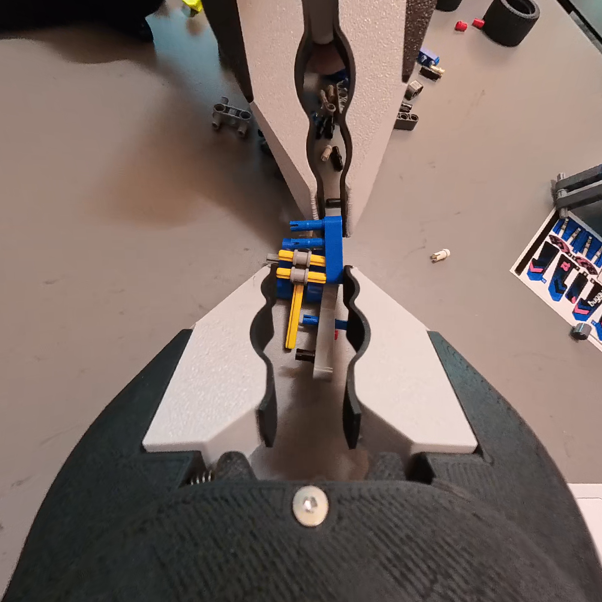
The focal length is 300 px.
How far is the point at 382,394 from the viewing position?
73 millimetres

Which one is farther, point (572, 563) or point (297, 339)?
point (297, 339)

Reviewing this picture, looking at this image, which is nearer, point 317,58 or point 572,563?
point 572,563

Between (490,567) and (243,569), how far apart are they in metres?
0.035

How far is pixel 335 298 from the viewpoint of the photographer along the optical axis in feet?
0.475

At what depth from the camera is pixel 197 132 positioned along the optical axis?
0.613ft

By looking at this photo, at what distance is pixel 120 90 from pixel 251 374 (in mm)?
209

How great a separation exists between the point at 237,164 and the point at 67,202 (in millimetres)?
91

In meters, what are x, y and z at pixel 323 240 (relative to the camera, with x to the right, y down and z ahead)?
(0.011, -0.029, 0.141)

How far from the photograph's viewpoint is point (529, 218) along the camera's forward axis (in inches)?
8.21

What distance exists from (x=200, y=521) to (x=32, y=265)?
0.156 m

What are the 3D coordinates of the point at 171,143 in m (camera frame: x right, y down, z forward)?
(-0.077, -0.095, 0.181)

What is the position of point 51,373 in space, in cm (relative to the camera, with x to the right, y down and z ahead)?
(-10.6, 3.1, 13.4)

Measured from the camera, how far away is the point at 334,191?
0.189 metres

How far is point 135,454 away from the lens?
0.205ft

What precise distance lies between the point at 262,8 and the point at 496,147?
0.665ft

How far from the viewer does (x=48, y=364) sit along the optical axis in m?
0.135

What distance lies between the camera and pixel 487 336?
173mm

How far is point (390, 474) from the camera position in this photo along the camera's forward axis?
2.25 inches

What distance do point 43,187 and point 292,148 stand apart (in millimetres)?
134
